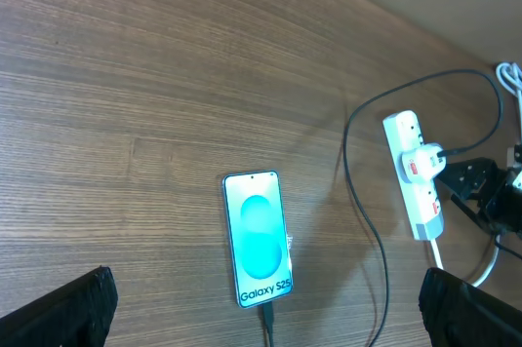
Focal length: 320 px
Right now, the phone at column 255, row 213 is 267 millimetres from the gripper tips.
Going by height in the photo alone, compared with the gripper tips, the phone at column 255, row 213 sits higher.
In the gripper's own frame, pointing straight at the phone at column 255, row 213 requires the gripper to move down.
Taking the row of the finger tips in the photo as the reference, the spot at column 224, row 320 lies below it.
